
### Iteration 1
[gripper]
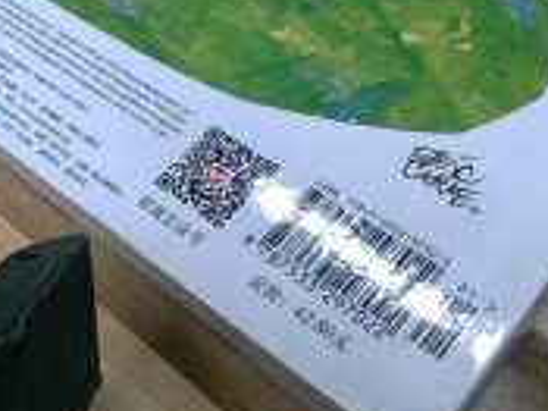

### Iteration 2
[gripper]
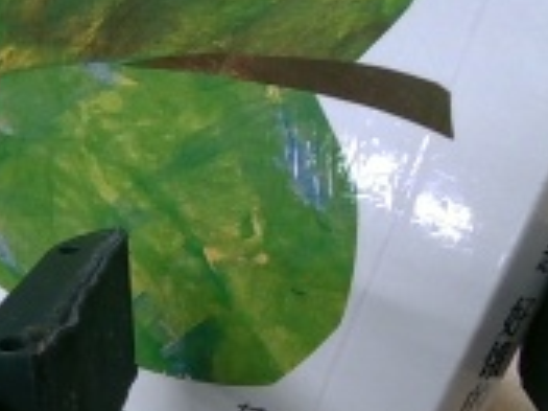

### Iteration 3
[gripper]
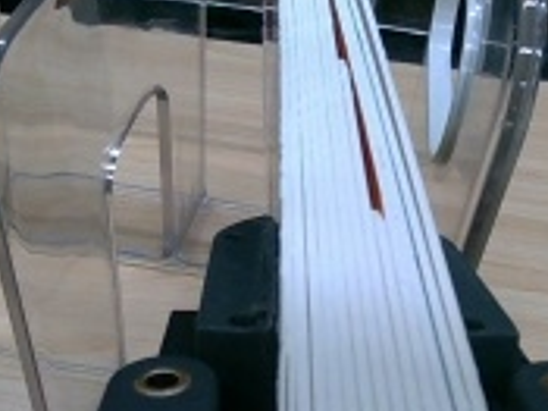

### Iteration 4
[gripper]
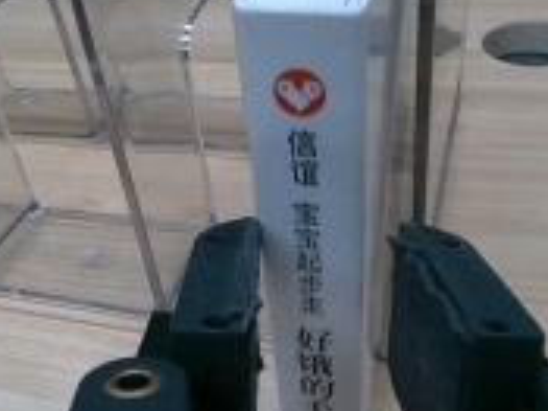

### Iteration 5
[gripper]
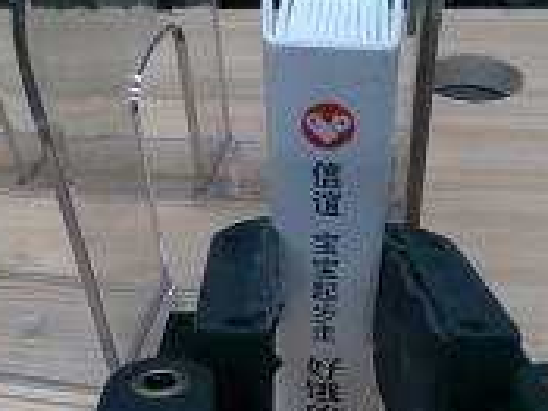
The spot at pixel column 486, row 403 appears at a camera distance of 7 cm.
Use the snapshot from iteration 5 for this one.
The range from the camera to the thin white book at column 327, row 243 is 9 cm.
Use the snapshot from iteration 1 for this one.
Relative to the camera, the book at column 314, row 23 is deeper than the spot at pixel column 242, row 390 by 2 cm.
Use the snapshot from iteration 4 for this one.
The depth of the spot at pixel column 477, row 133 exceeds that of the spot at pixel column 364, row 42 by 21 cm.
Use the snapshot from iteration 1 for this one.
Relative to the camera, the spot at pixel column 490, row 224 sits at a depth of 10 cm.
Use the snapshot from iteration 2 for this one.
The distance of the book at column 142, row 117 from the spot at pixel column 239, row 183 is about 2 cm.
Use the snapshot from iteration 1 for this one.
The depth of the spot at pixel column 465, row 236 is 10 cm.
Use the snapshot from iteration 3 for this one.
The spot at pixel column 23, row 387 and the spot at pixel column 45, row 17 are 13 cm apart.
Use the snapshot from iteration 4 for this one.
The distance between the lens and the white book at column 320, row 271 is 10 cm.
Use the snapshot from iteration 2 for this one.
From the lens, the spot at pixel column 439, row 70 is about 8 cm away.
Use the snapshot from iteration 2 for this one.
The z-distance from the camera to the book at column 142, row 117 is 10 cm.
